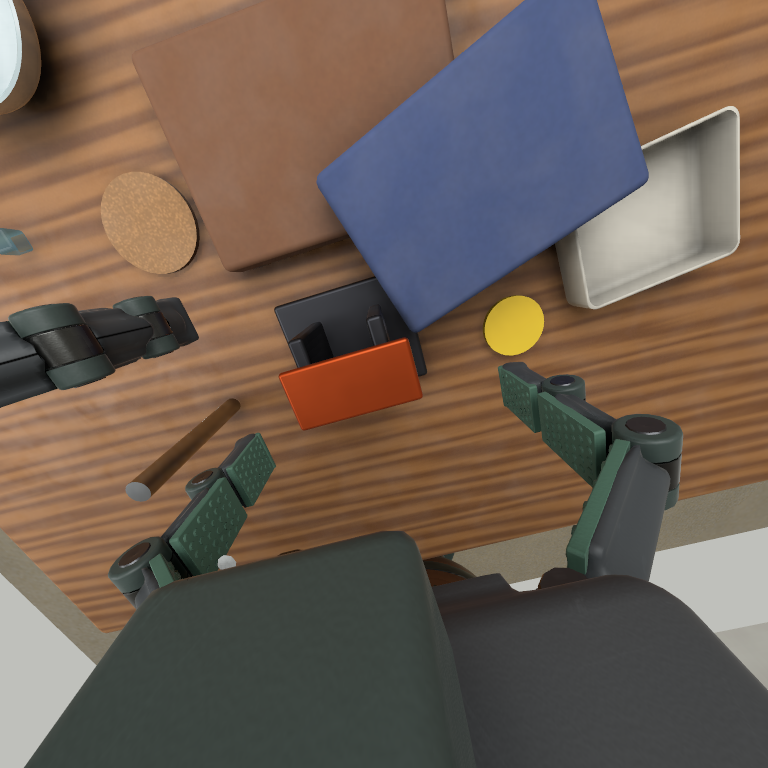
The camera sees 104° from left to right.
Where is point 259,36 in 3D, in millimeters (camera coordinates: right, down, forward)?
(-85, -237, 203)

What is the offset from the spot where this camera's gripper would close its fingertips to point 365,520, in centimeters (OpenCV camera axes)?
(-2.3, 15.9, 21.9)

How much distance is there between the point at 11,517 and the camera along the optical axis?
0.374 meters

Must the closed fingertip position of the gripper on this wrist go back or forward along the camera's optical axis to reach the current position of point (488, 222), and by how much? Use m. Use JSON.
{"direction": "forward", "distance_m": 0.036}

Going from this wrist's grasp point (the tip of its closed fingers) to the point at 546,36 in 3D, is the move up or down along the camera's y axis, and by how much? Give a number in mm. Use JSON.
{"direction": "up", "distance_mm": 222}

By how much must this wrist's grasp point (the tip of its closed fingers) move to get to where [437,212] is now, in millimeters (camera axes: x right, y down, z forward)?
(39, -138, 34)

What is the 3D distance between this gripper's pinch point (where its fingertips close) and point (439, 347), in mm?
164

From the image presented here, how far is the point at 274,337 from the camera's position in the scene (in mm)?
304

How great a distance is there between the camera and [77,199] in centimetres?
25.8

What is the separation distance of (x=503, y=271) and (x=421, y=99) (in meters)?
0.119

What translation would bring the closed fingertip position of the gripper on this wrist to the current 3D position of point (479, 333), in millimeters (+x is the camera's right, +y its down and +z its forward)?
(100, -72, 137)

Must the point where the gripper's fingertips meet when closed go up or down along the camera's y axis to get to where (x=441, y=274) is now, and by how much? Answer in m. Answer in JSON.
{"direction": "up", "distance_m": 0.100}

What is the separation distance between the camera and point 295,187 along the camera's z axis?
234 millimetres

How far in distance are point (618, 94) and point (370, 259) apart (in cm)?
18.0

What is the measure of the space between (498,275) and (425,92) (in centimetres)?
12.1

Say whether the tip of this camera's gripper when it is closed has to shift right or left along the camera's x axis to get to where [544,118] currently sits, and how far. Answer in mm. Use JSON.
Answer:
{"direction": "right", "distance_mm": 102}

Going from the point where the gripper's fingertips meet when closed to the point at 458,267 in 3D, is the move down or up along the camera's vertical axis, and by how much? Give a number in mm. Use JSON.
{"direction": "up", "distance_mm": 105}

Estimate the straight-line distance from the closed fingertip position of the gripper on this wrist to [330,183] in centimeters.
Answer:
16.0

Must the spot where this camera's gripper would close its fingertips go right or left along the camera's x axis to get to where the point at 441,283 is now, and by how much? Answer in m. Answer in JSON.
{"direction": "right", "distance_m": 0.044}

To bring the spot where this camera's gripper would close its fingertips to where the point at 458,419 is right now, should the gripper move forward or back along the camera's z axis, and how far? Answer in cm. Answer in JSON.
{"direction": "forward", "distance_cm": 17.1}
